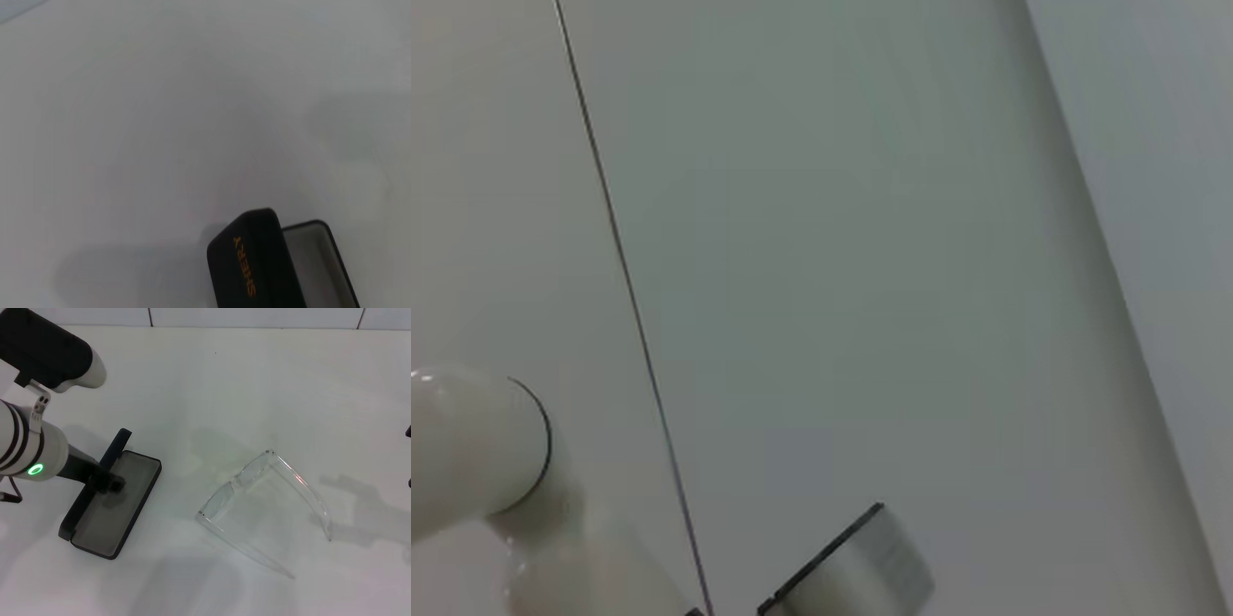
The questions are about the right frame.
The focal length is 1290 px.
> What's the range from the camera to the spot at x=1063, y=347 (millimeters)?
1075 mm
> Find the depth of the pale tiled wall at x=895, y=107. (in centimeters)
109.2 cm
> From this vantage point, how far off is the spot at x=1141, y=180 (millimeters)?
964 mm
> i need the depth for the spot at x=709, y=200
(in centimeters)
105.0 cm
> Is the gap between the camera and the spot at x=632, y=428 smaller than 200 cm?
yes
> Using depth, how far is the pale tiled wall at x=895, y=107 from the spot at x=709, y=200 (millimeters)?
179 mm
